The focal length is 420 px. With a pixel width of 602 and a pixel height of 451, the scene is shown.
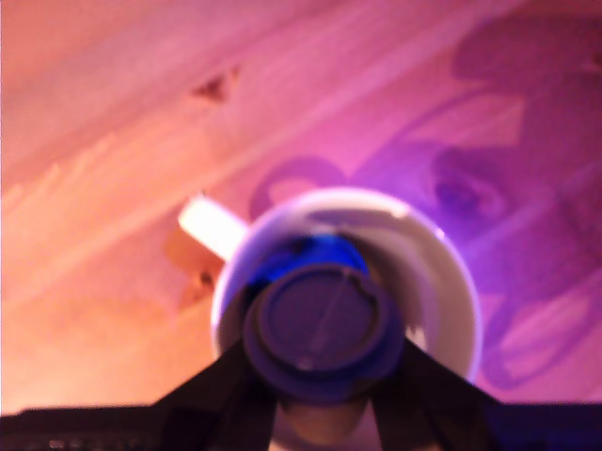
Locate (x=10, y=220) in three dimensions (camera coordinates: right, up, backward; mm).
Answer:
(-142, 5, -206)

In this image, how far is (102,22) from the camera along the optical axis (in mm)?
225

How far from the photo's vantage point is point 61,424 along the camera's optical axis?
2.20 inches

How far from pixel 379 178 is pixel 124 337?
14.7cm

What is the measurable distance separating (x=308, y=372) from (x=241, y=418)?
2.0cm

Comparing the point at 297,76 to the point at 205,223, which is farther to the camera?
the point at 297,76

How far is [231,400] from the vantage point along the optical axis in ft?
0.264

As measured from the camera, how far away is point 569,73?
23.5 centimetres

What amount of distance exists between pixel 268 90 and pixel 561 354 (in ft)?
0.654

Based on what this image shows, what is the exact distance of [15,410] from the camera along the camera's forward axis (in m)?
0.193

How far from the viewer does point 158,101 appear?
0.720 ft

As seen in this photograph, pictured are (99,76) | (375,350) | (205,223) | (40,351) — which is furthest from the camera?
(99,76)

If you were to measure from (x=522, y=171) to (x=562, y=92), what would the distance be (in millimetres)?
52

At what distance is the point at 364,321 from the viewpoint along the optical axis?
0.084 meters

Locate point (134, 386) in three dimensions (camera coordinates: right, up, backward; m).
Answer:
(-0.078, -0.073, -0.198)

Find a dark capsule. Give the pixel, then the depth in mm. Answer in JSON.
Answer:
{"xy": [322, 324], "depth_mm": 84}

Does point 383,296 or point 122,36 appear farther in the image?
point 122,36

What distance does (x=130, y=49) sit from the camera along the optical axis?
8.78 inches
